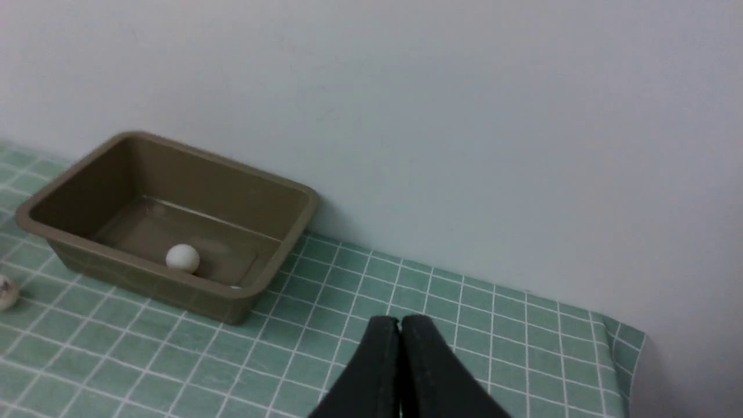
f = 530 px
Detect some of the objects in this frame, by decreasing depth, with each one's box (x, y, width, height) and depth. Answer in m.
brown plastic bin: [16, 132, 302, 192]; 0.756 m
white ball: [165, 244, 35, 29]; 0.673 m
white ball: [0, 275, 19, 36]; 0.605 m

